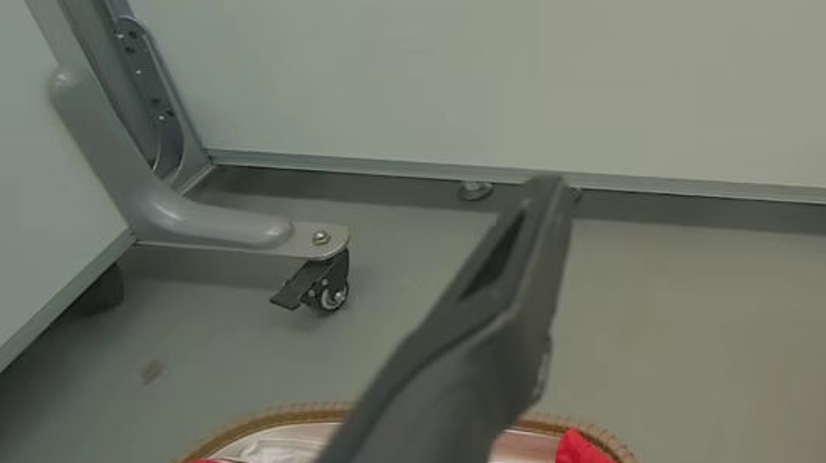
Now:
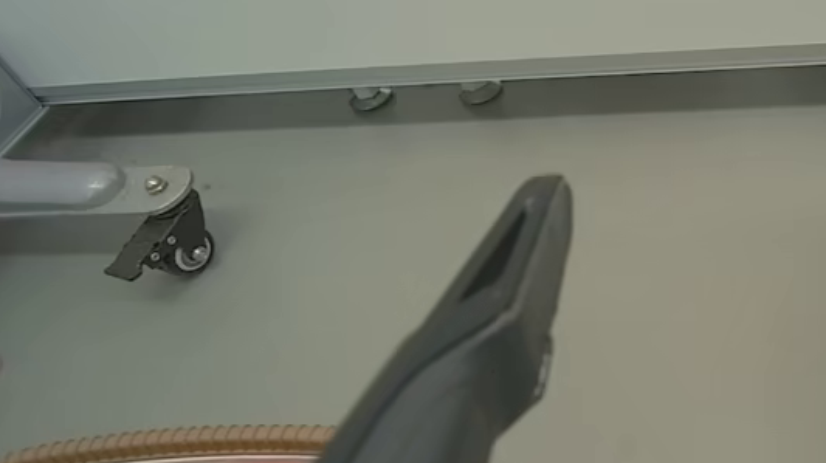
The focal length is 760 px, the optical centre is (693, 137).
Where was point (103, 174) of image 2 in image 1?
[278, 224]
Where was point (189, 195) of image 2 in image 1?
[344, 249]
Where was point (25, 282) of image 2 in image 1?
[181, 304]
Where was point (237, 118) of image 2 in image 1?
[361, 193]
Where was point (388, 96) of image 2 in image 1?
[488, 190]
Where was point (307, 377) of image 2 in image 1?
hidden
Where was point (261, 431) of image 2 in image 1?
hidden
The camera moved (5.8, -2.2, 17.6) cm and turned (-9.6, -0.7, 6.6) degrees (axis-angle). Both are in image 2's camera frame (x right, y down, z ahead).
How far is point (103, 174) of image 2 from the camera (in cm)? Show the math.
Match in image 1: (278, 224)
Lens distortion: too large to triangulate
Depth by eye ≈ 55.7 cm
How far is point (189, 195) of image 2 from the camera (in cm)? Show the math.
Match in image 1: (344, 249)
Lens distortion: small
Without the rotation = (344, 249) rotated by (9.6, 0.7, -6.6) degrees = (368, 159)
Shift in x = 368 - 189 = 179 px
Pixels from centre = 368 - 693 = -325 px
Depth = (focal length * move right - pixels from centre * move ahead) / shift = (760 * 5.8 - (-325) * 17.6) / 179 = (4408 - (-5720)) / 179 = 10128 / 179 = 56.6 cm
